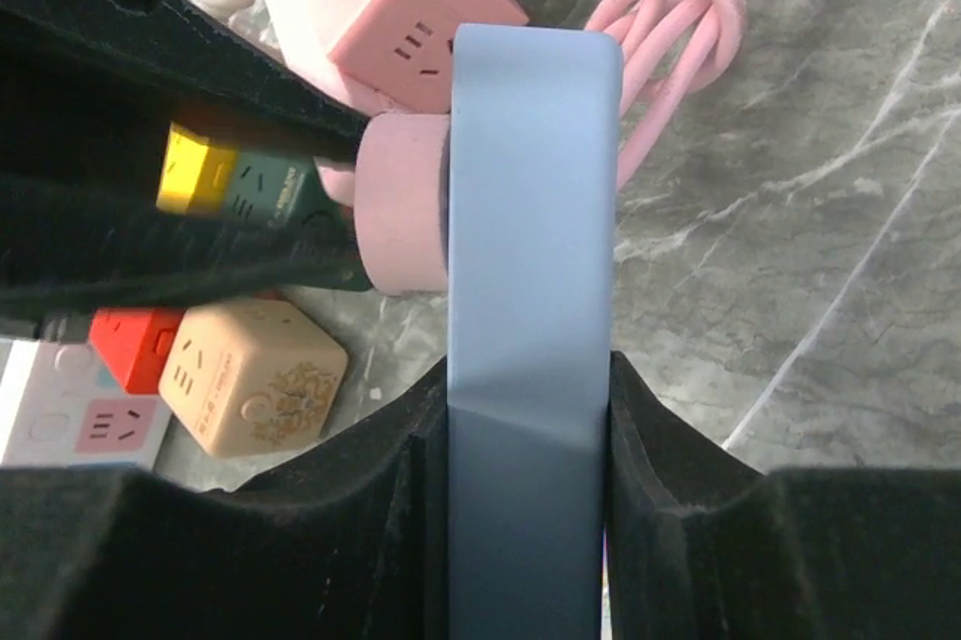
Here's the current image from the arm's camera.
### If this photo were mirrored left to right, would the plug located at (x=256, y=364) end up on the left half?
No.

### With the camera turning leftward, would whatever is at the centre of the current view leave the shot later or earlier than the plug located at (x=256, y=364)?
Earlier.

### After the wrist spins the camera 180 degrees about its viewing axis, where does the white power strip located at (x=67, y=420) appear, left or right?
Right.

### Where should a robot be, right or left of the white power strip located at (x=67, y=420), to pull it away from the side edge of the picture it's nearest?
Right.

